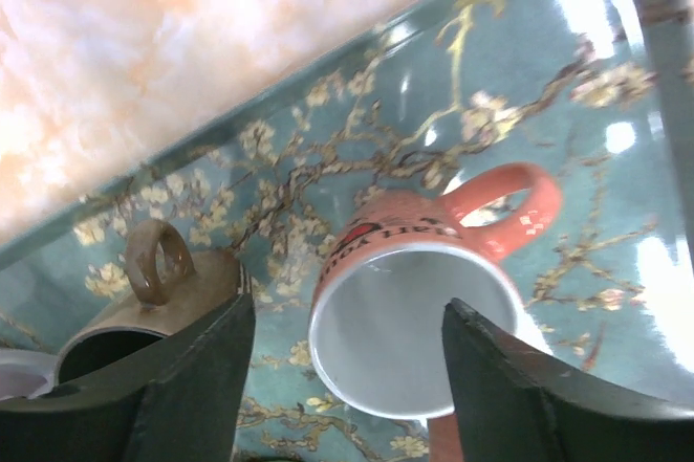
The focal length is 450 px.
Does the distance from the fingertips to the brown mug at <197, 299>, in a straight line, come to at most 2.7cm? Nope.
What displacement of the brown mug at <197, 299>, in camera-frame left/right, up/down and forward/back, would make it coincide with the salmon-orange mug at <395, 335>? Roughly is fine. Right 7cm / down 1cm / back 1cm.
